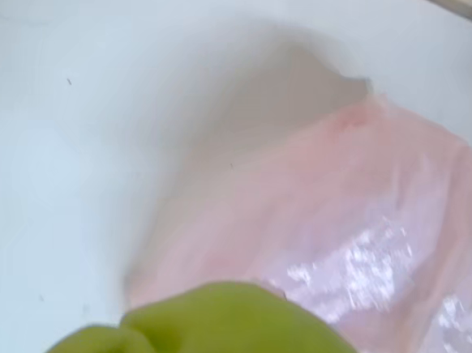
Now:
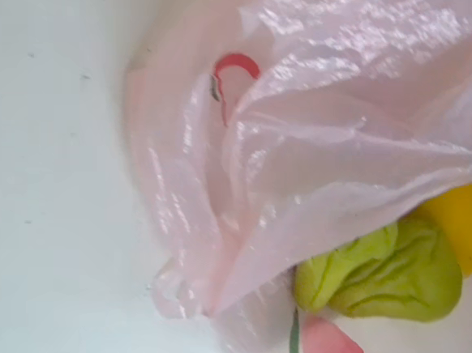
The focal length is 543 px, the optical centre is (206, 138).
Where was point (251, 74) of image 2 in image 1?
hidden
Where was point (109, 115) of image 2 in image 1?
hidden
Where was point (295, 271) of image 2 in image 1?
out of view
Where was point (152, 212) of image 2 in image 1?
out of view
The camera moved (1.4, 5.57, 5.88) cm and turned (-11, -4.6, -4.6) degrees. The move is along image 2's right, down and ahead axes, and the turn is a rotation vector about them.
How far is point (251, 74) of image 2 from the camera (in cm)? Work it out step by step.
Same point in image 1: hidden, so can't triangulate
Depth by eye: about 25.6 cm
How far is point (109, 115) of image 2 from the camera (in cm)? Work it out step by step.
Same point in image 1: hidden, so can't triangulate
Depth by eye: about 28.9 cm
